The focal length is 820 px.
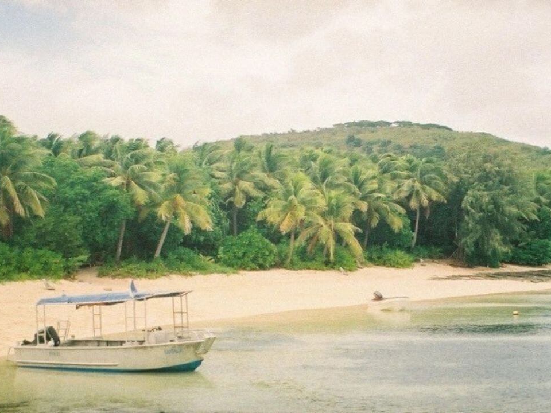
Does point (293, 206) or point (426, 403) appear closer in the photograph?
point (426, 403)

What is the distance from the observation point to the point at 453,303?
5454 centimetres

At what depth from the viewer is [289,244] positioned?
69.1 meters

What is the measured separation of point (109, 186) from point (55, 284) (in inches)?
329

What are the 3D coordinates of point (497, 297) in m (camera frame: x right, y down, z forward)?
(16.06, 6.63, 59.04)

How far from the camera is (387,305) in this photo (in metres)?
53.1

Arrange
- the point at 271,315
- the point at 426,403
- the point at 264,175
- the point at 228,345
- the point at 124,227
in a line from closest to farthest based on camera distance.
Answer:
the point at 426,403 < the point at 228,345 < the point at 271,315 < the point at 124,227 < the point at 264,175

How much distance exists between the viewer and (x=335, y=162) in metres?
73.1

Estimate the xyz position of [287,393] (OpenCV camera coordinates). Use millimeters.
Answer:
(370, 5888, 25716)

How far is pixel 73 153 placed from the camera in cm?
6089

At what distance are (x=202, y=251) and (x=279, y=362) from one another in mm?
34840

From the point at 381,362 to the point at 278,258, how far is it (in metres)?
35.0

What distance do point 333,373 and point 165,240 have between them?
32.8 metres

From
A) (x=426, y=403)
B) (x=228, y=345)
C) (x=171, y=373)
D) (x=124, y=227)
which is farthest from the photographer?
(x=124, y=227)

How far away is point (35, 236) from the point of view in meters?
50.2

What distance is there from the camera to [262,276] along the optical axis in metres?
61.4

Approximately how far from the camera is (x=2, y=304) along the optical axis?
40.9 m

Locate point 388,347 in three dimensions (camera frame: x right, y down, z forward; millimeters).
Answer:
(4856, 6036, 34992)

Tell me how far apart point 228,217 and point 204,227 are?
531 inches

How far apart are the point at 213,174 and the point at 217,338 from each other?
32.8m

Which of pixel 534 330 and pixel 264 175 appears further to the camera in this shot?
pixel 264 175

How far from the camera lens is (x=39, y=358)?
30.3 meters

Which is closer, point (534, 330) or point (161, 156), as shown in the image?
point (534, 330)
